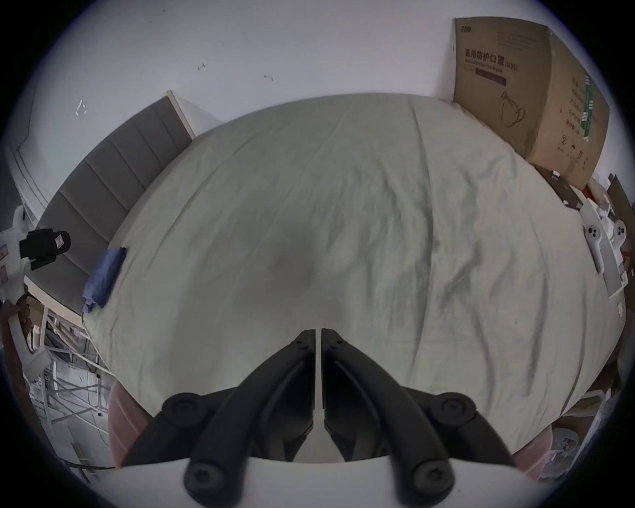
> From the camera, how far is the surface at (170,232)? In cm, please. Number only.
32.5
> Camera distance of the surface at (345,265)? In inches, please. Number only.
8.3
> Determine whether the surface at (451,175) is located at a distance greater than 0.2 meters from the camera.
yes
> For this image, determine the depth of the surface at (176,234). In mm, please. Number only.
315
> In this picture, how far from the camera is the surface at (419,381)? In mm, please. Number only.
133
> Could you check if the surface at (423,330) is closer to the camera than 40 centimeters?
yes
